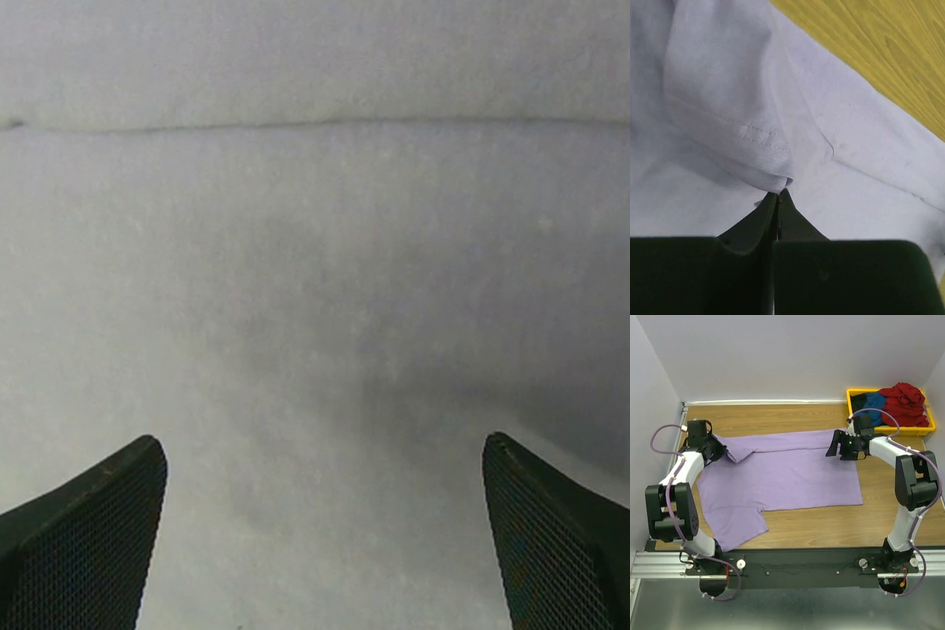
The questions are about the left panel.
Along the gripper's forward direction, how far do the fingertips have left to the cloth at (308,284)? ~47 mm
